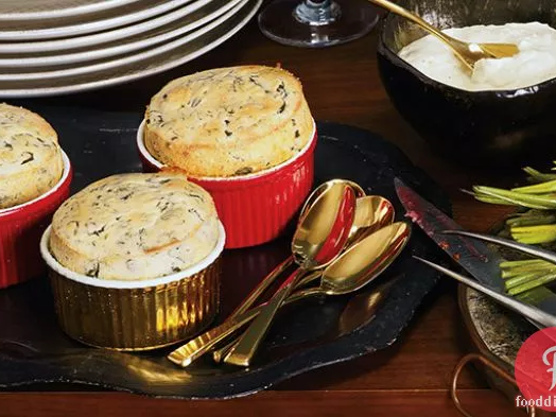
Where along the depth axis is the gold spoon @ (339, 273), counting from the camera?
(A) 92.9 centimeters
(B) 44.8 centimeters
A
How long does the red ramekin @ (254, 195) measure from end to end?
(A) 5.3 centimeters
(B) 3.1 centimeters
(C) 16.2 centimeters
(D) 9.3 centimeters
D
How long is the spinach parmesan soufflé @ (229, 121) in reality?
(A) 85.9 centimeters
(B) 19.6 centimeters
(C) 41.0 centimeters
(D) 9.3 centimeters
D
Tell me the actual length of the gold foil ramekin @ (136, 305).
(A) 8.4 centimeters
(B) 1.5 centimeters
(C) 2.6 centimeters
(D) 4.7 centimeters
A
